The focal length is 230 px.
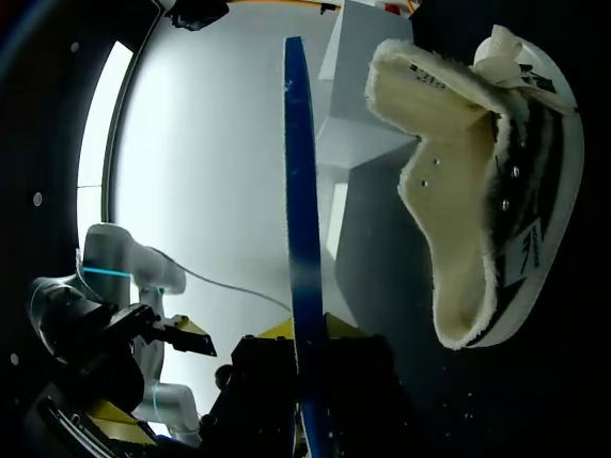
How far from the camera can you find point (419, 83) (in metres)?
0.10

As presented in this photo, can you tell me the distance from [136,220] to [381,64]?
1980 mm

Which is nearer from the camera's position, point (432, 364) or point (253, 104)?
point (432, 364)

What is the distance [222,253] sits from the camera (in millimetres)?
1557

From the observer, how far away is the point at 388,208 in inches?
15.11

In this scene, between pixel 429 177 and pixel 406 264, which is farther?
pixel 406 264

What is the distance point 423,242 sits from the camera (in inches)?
10.47

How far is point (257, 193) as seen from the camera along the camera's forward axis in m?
1.51

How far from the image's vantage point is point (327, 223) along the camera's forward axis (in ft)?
5.32

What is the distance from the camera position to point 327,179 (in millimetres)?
1575

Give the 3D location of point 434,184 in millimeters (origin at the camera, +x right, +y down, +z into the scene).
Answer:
(89, -32, 137)

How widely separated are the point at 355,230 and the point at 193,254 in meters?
1.39

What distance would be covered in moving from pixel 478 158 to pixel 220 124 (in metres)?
1.62

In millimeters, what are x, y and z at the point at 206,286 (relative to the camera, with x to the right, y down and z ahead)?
(-760, 436, 1572)

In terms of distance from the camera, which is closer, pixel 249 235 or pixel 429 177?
pixel 429 177

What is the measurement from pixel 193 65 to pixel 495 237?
6.670 ft

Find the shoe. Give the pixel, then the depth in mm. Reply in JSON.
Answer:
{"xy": [485, 185], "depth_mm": 70}

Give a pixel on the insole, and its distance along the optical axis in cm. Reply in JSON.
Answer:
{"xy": [455, 217], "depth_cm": 14.1}

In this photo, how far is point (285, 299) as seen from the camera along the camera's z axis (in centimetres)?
165.4
